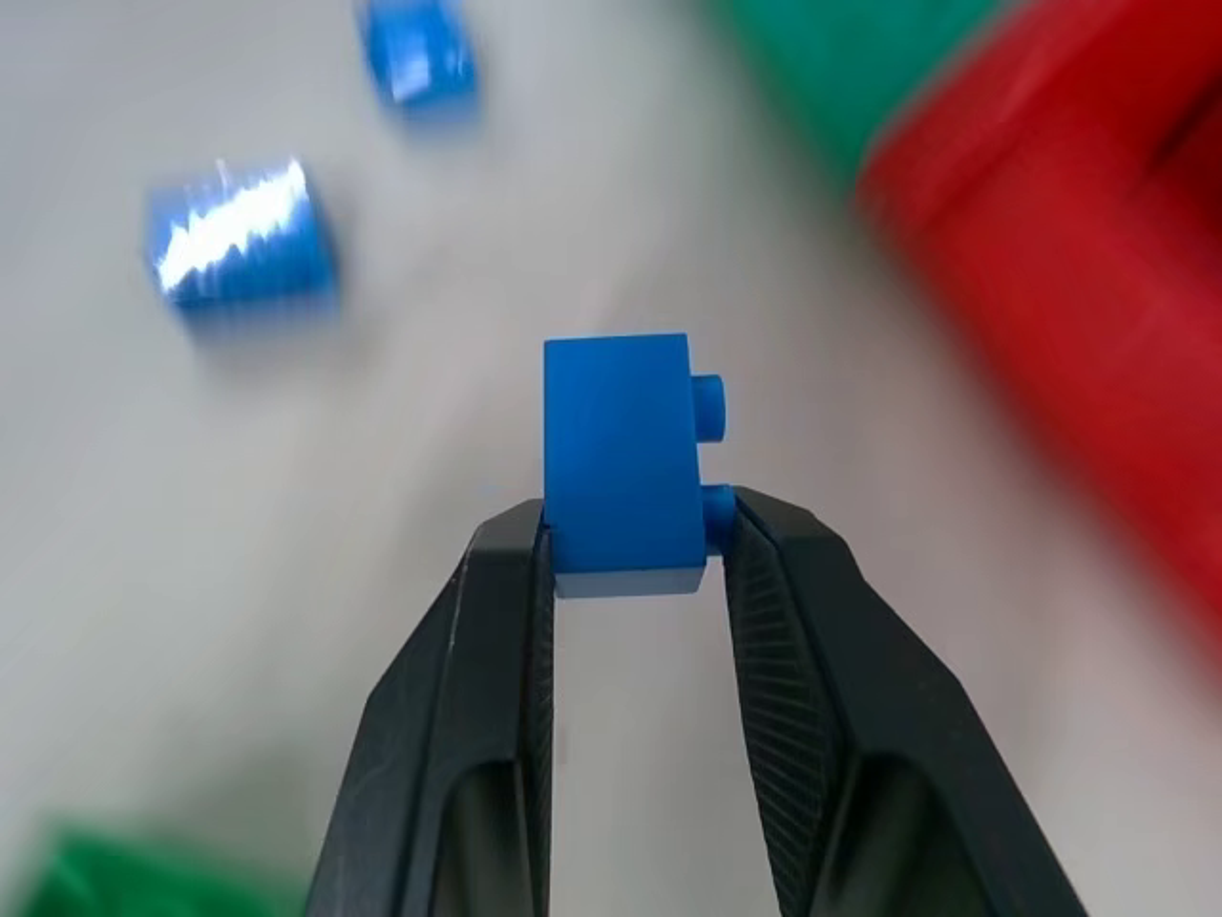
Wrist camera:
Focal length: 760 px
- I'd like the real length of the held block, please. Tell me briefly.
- About 3.3 cm, I think.
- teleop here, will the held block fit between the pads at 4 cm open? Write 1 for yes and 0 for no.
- 1
